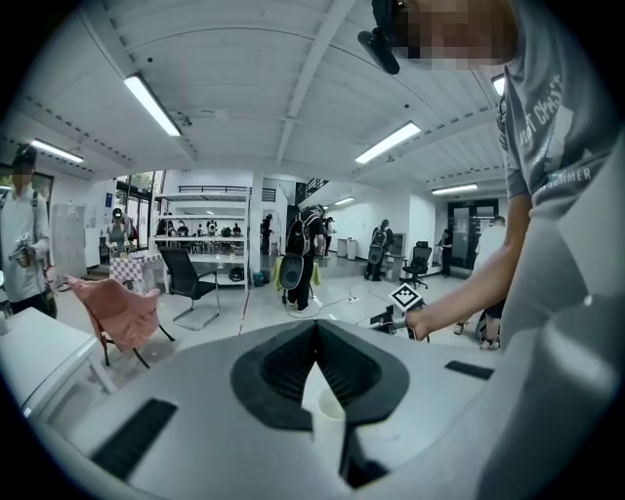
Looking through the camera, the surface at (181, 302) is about 5.8 feet away.
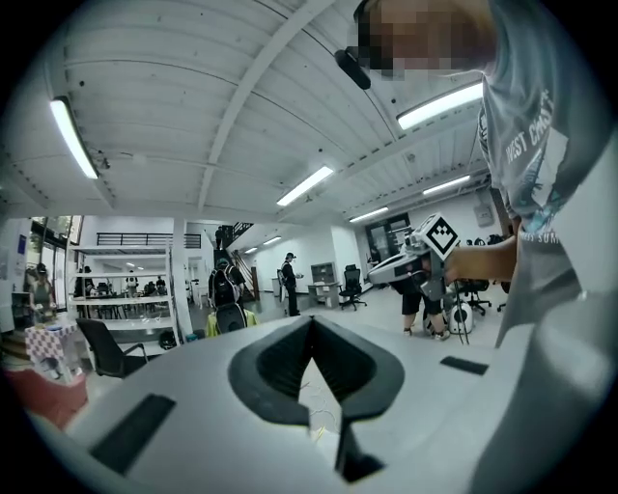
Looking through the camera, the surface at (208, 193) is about 7.4 feet away.
